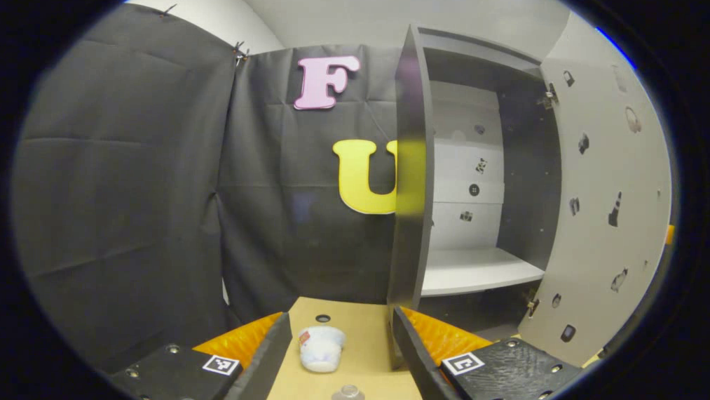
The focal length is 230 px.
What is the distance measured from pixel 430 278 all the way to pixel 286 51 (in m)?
1.205

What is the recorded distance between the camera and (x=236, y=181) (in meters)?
0.844

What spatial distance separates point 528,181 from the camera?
519mm

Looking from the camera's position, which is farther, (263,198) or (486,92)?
(263,198)

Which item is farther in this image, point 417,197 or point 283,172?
point 283,172

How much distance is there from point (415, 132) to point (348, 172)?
43.6 centimetres

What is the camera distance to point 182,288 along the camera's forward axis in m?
0.582

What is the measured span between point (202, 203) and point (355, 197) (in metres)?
0.612

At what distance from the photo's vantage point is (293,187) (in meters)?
0.861

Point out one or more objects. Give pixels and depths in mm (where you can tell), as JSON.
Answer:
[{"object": "cabinet", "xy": [411, 176]}, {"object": "table", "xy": [377, 339], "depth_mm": 625}, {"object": "bare white shelf", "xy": [476, 271], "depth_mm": 478}]

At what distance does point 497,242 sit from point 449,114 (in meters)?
0.532

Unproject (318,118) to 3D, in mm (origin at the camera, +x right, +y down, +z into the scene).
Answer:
(-147, -382, 863)

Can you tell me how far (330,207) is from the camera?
0.858 meters

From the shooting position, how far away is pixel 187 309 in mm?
574

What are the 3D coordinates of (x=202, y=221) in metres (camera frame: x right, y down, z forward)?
(-0.598, 0.095, 0.731)

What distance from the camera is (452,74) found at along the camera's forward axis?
53.0 centimetres

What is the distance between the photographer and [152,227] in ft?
1.671

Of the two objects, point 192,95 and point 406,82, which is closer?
point 406,82
